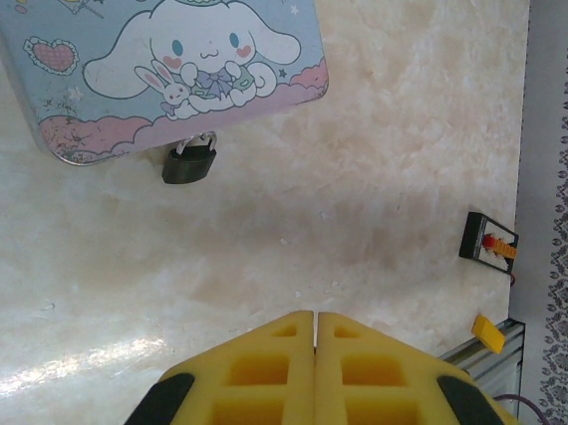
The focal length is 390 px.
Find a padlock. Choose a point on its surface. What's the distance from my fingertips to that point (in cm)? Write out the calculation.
Where the fingertips would meet: pixel (315, 332), depth ≈ 9.4 cm
Padlock: pixel (189, 163), depth ≈ 26.1 cm
Ahead = object depth - fingertip depth = 26.1 - 9.4 = 16.7 cm
Right of the fingertips ≈ -8.2 cm
Down from the fingertips ≈ -5.1 cm
Total distance = √(ahead² + right² + down²) = √(16.7² + (-8.2)² + (-5.1)²) = 19.3 cm
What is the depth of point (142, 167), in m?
0.268
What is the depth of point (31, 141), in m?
0.227
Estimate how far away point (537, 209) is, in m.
0.703
